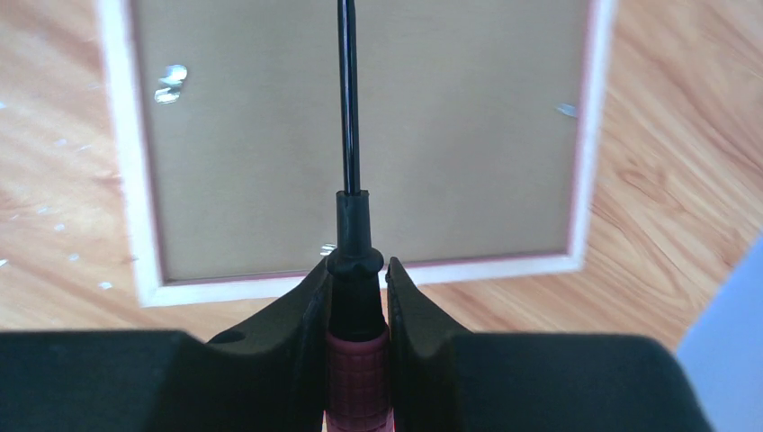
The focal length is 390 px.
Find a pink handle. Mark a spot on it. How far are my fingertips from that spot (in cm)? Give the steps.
Where the fingertips would meet: pixel (362, 265), depth ≈ 14.9 cm
Pink handle: pixel (358, 413), depth ≈ 10.4 cm
Forward = object depth − fingertip depth = 10.4 − 14.9 = -4.5 cm
Right of the fingertips ≈ 0.1 cm
Down from the fingertips ≈ 3.4 cm
Straight-line distance = √(forward² + right² + down²) = √((-4.5)² + 0.1² + 3.4²) = 5.6 cm
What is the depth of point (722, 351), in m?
0.401
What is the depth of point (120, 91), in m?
0.232
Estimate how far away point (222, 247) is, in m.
0.262
